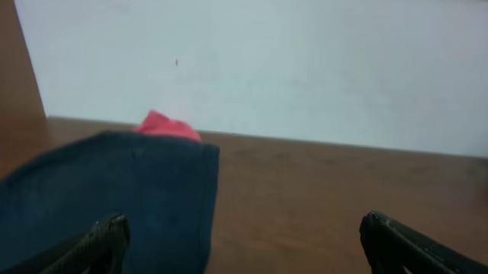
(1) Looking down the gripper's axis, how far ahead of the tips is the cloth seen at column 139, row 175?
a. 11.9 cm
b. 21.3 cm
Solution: b.
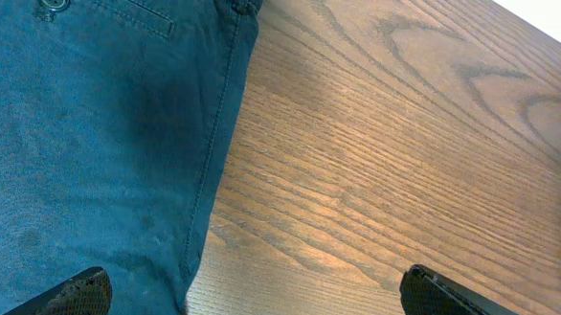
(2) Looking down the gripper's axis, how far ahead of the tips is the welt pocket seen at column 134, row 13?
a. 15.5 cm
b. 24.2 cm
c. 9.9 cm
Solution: a.
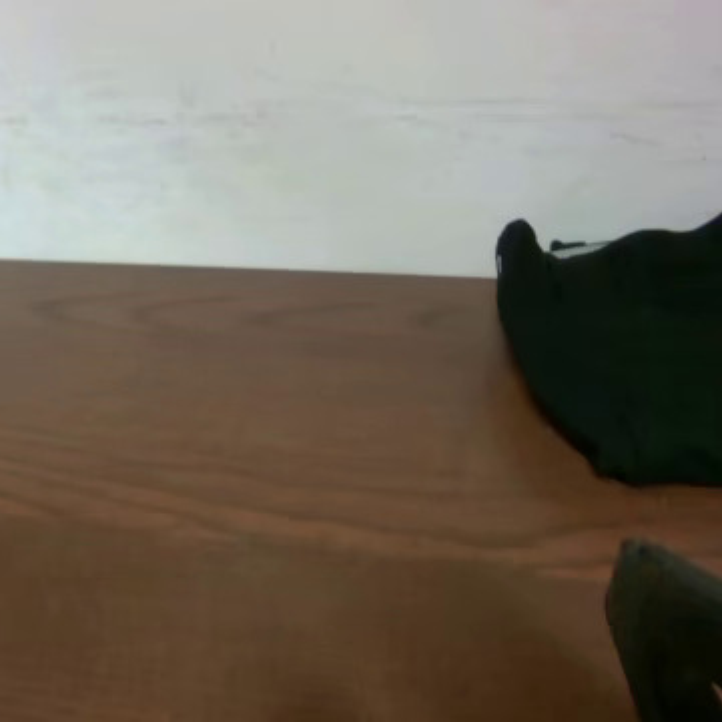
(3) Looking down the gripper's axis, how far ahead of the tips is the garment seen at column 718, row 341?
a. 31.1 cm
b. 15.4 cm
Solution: a.
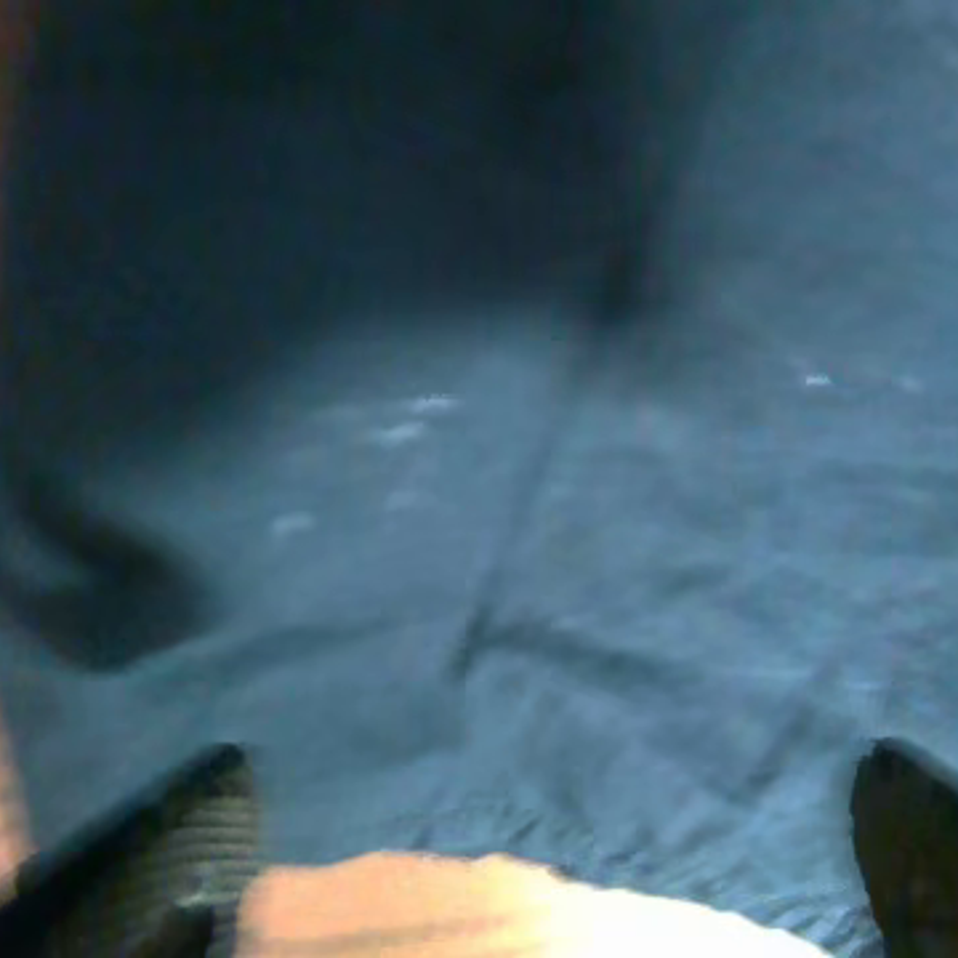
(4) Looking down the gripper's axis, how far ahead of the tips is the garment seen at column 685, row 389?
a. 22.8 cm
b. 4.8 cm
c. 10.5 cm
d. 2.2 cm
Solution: b.
